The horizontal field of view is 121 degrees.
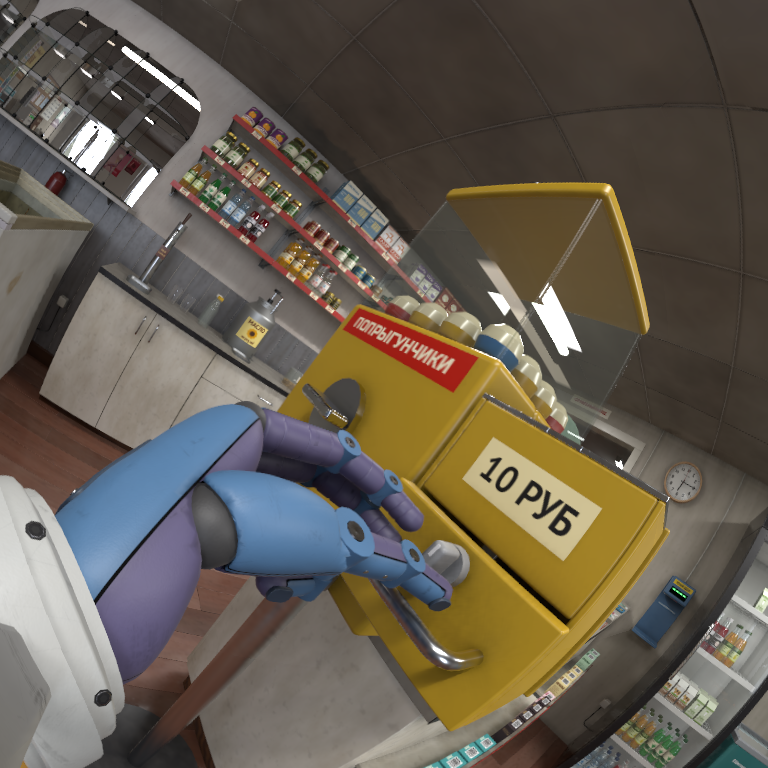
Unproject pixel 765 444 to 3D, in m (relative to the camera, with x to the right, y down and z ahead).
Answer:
(2.140, 0.339, 1.212)

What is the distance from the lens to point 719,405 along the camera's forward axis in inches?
54.89

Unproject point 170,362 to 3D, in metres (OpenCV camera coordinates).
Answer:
(-1.134, -0.114, 1.705)

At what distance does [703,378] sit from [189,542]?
2132 millimetres

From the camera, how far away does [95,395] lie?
1.529 meters

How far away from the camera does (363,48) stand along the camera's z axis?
3.312 ft

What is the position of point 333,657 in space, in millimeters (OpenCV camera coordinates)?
(-99, 537, 571)

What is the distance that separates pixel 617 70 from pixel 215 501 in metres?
1.172

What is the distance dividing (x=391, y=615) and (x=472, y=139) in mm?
1574

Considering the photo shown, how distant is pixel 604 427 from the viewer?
255.2 centimetres

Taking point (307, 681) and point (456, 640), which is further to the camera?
point (307, 681)

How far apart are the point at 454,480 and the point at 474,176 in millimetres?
1620

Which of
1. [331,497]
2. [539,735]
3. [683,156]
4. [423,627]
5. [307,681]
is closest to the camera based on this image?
[423,627]

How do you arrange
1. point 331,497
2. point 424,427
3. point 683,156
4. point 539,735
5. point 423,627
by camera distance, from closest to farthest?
point 423,627 → point 331,497 → point 424,427 → point 683,156 → point 539,735

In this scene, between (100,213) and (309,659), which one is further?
(100,213)

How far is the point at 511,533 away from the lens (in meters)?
0.192

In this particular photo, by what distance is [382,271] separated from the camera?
105.49 inches

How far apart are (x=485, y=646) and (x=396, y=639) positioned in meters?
0.058

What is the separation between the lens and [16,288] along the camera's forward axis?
861mm

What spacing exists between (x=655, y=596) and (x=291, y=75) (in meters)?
3.826

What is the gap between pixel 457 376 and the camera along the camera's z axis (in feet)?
0.938

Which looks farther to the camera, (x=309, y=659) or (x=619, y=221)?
(x=309, y=659)

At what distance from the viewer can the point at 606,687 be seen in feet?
4.921
